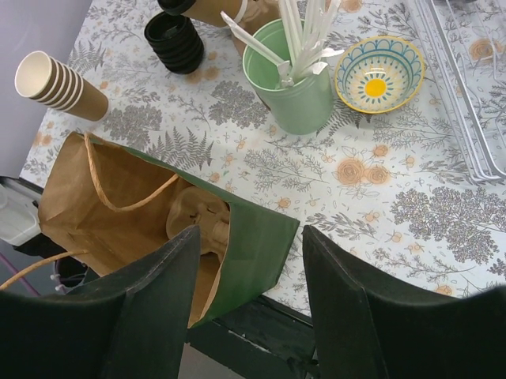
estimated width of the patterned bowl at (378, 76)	122 millimeters
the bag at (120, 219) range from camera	425 millimeters
